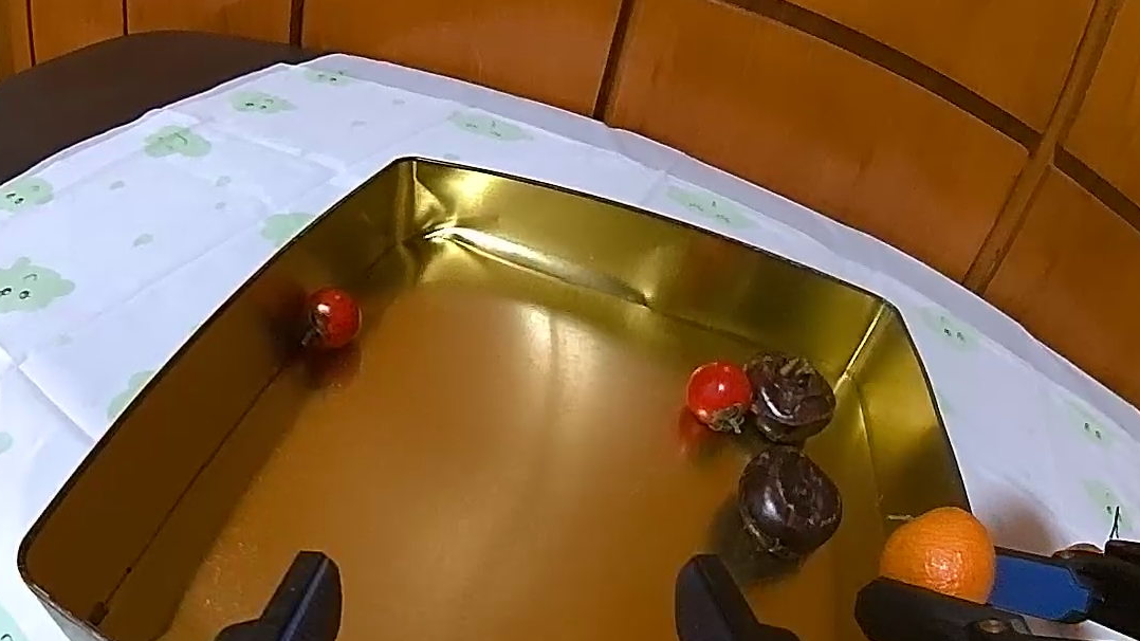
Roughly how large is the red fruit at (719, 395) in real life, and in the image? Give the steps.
Physical size ≈ 2.9 cm
Endpoints: (719, 361), (719, 429)
Apparent size = 429 - 361 = 68 px
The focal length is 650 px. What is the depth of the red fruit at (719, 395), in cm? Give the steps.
Distance from the camera = focal length · physical size / apparent size = 650 · 2.9 / 68 = 27.7 cm
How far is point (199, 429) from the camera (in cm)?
21.0
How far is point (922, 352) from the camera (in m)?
0.369
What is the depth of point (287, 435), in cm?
23.8
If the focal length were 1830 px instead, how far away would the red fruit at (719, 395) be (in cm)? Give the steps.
Distance from the camera = focal length · physical size / apparent size = 1830 · 2.9 / 68 = 78.0 cm
